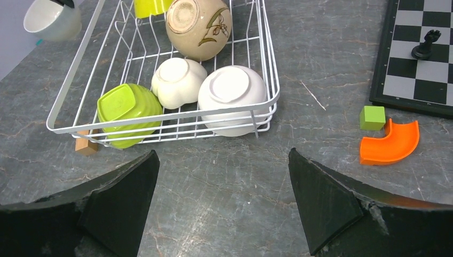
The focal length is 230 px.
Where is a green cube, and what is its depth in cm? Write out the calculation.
Position in the image: (373, 112)
Endpoints: (372, 106), (372, 130)
Size in the image = 130 - 106 = 24 px
Actual size ≈ 3.3 cm
Distance = focal length × actual size / size in the image = 230 × 3.3 / 24 = 31.6 cm
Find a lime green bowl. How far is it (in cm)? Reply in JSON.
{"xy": [129, 101], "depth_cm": 35.0}
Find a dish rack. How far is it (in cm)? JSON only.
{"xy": [249, 42], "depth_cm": 45.4}
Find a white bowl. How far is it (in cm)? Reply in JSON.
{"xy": [52, 21], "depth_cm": 46.0}
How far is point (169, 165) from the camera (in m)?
0.365
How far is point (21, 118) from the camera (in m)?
0.501
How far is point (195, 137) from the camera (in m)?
0.358
